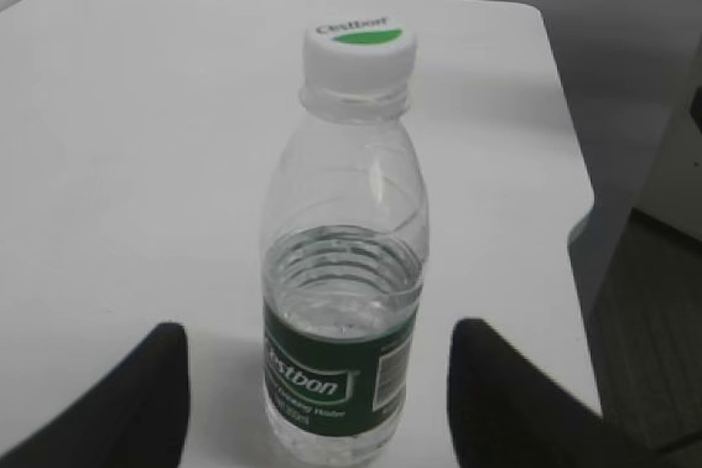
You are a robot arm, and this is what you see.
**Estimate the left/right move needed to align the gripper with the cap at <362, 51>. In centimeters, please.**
Best guess: 1.1cm right.

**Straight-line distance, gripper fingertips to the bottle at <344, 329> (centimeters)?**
approx 8.1cm

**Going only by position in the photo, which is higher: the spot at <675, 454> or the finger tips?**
In the photo, the finger tips appear higher than the spot at <675, 454>.

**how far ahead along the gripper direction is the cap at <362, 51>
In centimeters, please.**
It's 6.2cm.

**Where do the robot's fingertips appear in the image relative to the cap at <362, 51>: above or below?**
In the image, the robot's fingertips are below the cap at <362, 51>.

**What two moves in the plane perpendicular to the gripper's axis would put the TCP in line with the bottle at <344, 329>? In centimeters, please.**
You'd move 0.9cm right and 4.0cm down.

